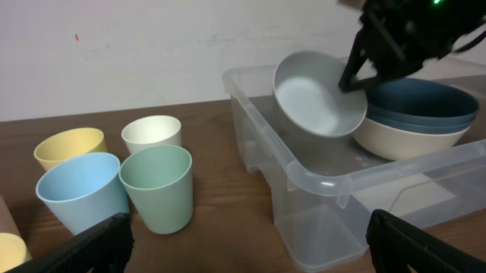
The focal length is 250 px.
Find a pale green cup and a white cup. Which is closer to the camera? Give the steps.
Pale green cup: pixel (156, 170), depth: about 30.8 cm
White cup: pixel (154, 131), depth: about 36.5 cm
Depths: 30.8 < 36.5
Closer: pale green cup
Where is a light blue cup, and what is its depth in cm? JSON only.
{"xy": [89, 174], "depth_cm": 29.0}
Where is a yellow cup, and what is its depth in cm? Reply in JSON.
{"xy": [78, 141], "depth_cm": 33.6}
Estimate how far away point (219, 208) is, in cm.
32.1
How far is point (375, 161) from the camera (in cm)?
38.9
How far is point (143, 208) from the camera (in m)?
0.26
